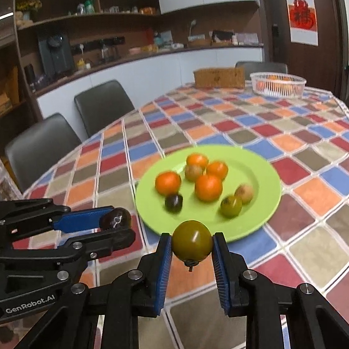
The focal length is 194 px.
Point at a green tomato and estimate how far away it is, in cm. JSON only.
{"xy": [192, 240], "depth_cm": 11.1}
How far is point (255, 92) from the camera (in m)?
0.757
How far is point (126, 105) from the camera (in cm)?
114.0
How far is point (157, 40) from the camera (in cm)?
186.4
